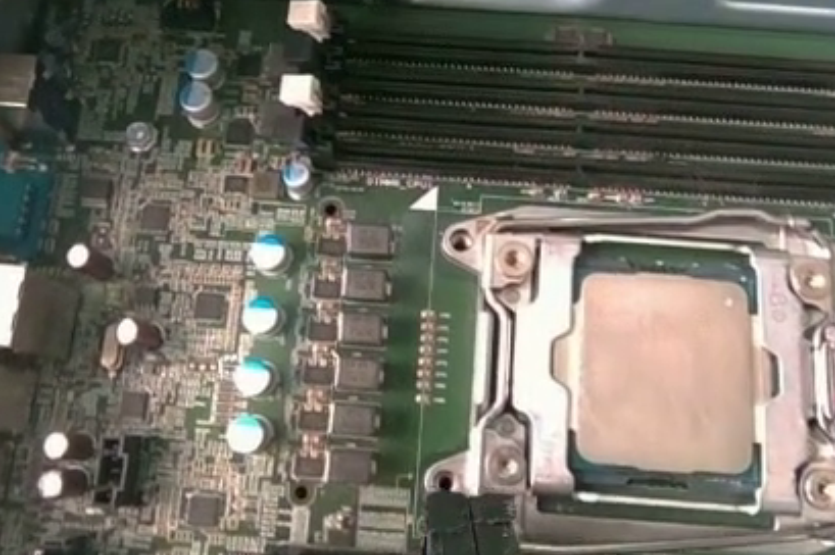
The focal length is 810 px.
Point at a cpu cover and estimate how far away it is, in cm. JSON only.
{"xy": [527, 331], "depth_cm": 18.4}
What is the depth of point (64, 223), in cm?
19.8
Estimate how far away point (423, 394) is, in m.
0.19
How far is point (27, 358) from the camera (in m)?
0.18
